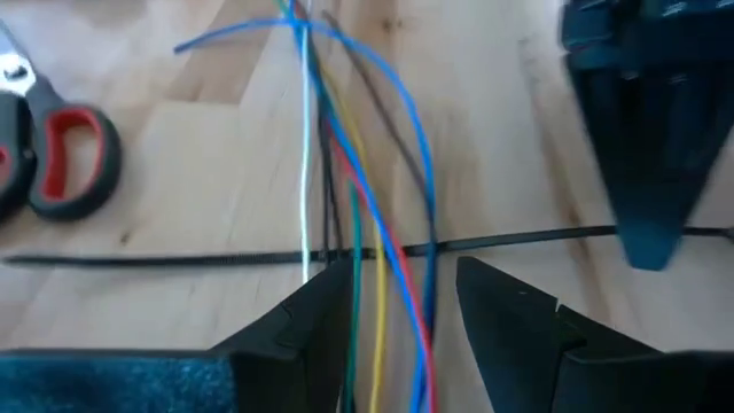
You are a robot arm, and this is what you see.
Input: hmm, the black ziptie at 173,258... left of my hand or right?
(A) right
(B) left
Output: B
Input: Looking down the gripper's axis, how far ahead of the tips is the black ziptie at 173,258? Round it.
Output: 4 centimeters
